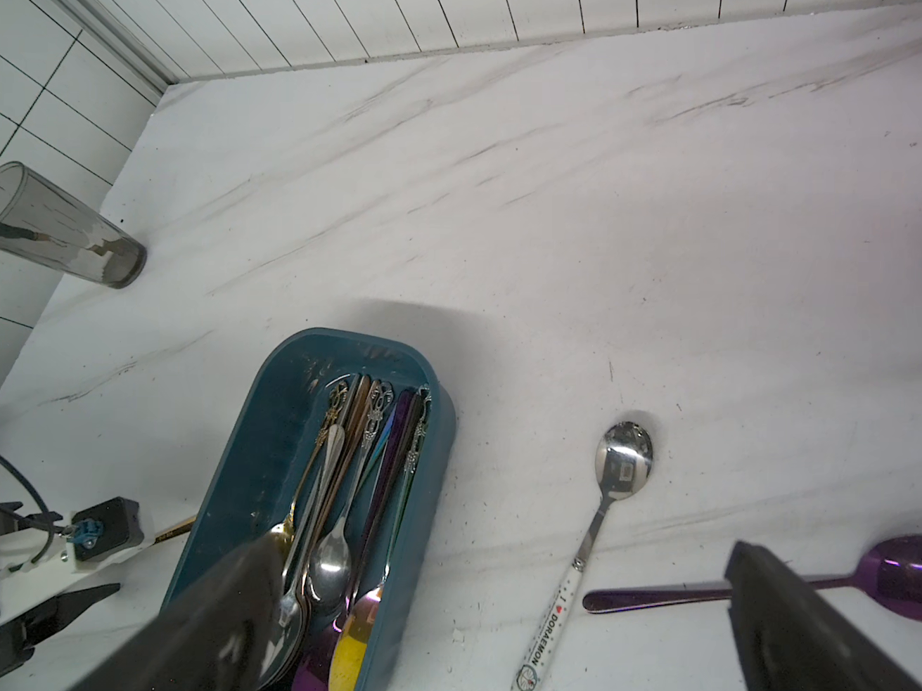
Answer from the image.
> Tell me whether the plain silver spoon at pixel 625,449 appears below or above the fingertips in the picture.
Above
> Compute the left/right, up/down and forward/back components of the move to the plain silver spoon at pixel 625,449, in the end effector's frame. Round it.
Right 8cm, down 13cm, forward 17cm
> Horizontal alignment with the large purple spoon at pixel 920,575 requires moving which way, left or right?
Right
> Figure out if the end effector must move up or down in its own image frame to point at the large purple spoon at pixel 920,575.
Down
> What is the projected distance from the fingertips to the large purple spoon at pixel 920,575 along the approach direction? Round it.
Approximately 10cm
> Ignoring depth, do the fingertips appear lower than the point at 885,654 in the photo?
No
